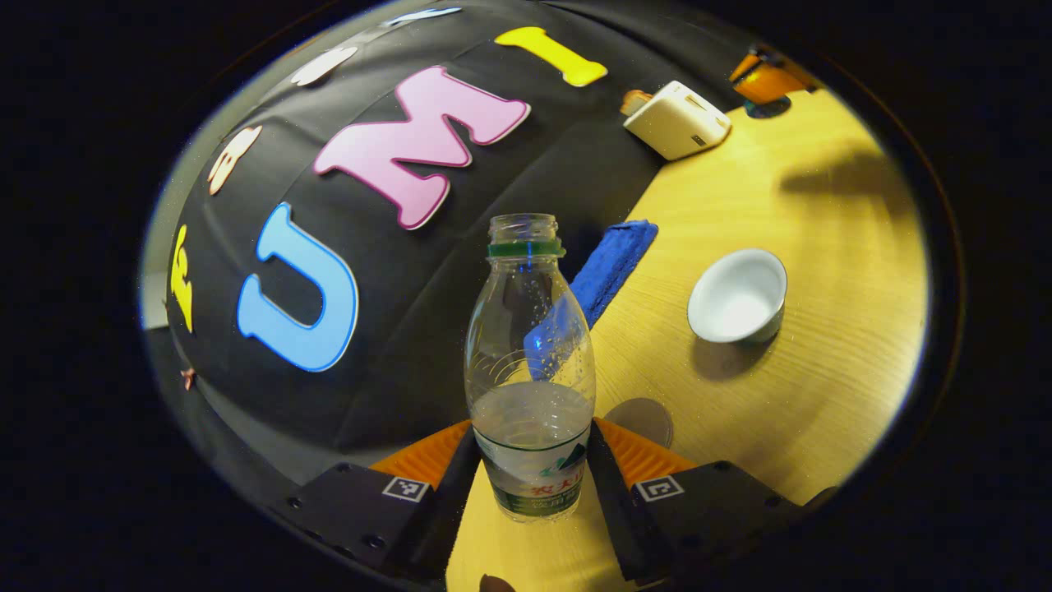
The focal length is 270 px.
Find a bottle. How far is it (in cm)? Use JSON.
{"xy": [528, 352], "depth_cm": 9.5}
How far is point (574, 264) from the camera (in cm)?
53.1
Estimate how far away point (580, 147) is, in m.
0.456
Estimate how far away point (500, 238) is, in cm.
9.9
